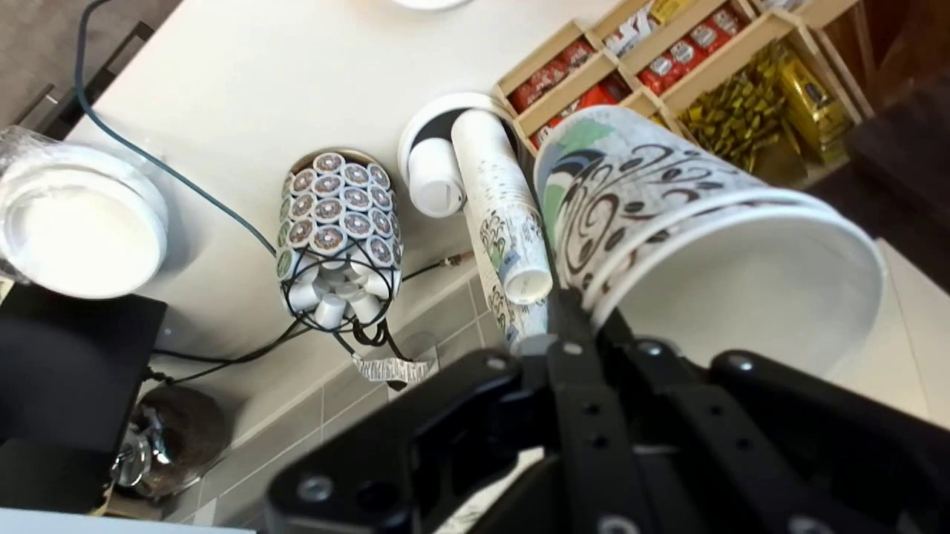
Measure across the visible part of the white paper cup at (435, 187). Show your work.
Actual span ~ 13.1 cm
Endpoints: (424, 140), (443, 216)
Apparent span = sqrt((443 - 424)**2 + (216 - 140)**2) = 78 px
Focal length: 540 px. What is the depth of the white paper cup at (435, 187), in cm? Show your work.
Depth = focal length * actual span / apparent span = 540 * 13.1 / 78 = 90.7 cm
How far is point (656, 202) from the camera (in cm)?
15.4
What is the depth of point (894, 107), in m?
0.31
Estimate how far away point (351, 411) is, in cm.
105.8
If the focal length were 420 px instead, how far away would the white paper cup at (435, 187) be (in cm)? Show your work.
Depth = focal length * actual span / apparent span = 420 * 13.1 / 78 = 70.5 cm
